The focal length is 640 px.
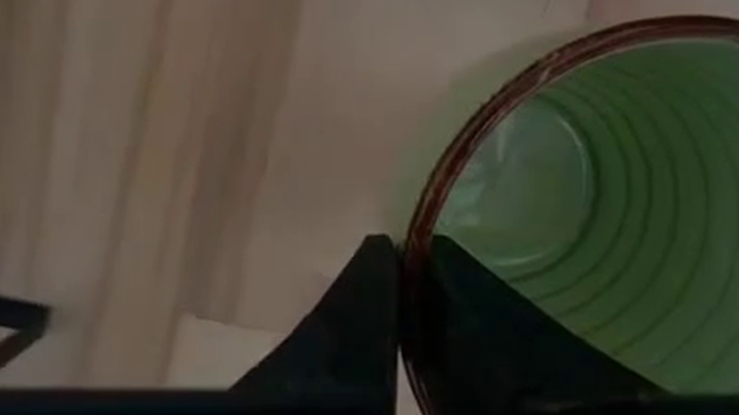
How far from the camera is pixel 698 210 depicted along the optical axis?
141 mm

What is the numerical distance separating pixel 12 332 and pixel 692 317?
230 millimetres

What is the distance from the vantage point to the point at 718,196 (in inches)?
5.34

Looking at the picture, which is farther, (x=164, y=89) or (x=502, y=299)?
(x=164, y=89)

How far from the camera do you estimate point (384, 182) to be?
250 millimetres

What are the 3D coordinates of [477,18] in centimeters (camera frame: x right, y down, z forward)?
(4.2, -7.3, 24.4)

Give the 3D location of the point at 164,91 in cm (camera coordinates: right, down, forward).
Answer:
(-7.7, -4.4, 23.7)

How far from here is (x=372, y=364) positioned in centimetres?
6.5

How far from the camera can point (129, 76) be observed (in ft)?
0.770

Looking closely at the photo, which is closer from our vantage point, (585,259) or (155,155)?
(585,259)

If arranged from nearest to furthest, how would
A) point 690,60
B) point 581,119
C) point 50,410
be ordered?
point 50,410 → point 690,60 → point 581,119

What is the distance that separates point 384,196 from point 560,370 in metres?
0.188

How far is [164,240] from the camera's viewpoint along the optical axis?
0.804 feet

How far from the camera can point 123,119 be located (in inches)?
9.32

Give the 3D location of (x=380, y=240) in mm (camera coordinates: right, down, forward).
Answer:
(2, 5, 106)

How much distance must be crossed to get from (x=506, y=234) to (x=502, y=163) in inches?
0.75

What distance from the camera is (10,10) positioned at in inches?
8.93

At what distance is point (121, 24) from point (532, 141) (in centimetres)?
15.7

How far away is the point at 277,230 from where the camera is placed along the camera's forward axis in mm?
249

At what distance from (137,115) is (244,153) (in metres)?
0.042

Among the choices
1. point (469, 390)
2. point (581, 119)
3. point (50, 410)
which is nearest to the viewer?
point (50, 410)

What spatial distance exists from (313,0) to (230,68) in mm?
40

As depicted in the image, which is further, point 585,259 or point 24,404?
point 585,259
